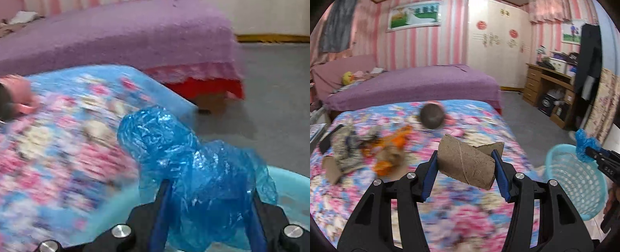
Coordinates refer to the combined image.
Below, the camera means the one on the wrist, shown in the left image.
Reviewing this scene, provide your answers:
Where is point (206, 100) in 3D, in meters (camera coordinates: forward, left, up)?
(1.152, -0.238, 0.122)

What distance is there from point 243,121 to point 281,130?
0.630 ft

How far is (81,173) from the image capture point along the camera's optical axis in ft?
0.85

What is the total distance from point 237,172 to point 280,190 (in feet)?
0.46

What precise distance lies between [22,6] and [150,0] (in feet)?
6.34

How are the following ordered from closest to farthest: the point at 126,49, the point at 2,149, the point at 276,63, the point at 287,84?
the point at 2,149
the point at 126,49
the point at 287,84
the point at 276,63

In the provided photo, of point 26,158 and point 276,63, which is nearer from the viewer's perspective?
point 26,158

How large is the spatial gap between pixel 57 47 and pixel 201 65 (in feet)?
2.15

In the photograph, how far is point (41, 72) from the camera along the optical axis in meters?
1.07

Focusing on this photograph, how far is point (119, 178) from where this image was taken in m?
0.29

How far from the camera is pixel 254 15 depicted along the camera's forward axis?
2.13 metres

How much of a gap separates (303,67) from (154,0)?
1356 millimetres

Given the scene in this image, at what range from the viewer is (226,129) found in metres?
1.13

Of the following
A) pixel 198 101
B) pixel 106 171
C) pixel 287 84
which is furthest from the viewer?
pixel 287 84

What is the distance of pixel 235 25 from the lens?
220.7 cm

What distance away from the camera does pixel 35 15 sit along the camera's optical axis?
2636 millimetres

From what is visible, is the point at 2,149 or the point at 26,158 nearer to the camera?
the point at 26,158

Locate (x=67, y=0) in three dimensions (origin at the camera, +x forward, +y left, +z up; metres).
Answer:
(2.677, 1.150, 1.509)

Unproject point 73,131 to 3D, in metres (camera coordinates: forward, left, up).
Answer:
(0.321, 0.110, -0.007)

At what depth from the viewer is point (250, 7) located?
6.871ft

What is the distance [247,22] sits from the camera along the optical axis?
2177mm

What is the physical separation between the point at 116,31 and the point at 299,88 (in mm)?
1160

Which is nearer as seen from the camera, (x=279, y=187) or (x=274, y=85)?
(x=279, y=187)
